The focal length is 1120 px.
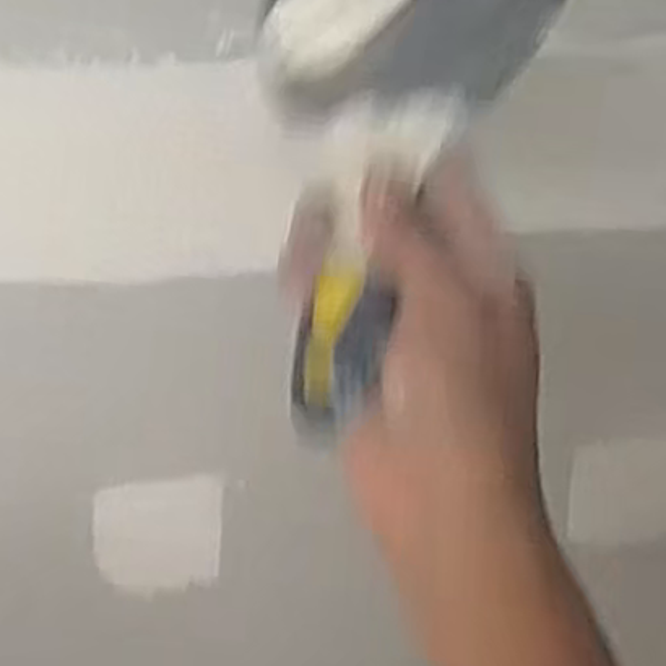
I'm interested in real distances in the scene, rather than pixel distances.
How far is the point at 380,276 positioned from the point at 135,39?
16.71 inches

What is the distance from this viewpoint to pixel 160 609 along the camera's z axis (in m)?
0.973

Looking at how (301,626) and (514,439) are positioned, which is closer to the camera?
(514,439)

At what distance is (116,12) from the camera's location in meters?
0.750

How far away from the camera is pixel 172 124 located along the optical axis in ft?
2.552

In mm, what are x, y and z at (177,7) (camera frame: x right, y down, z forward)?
(-106, -222, 752)

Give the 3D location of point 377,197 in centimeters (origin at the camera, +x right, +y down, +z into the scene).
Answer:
(1.6, -5.0, 41.2)

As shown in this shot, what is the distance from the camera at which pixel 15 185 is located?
0.781 m

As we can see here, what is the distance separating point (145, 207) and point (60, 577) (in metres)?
0.349

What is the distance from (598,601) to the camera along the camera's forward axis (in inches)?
40.73

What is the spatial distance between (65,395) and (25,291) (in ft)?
0.322

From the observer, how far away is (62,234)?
0.798m

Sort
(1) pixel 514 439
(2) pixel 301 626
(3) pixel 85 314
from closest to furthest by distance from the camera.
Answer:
(1) pixel 514 439
(3) pixel 85 314
(2) pixel 301 626

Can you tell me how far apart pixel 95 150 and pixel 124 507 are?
0.284 m

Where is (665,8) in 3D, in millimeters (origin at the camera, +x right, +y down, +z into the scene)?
(256, -251, 877)

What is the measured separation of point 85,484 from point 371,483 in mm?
566

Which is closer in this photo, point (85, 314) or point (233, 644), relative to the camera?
point (85, 314)

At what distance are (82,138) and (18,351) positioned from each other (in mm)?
175

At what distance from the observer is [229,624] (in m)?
0.976

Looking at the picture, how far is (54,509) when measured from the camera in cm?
92.3

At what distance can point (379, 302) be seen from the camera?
0.405 metres

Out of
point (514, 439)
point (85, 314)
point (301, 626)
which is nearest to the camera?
point (514, 439)

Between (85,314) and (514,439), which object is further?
(85,314)
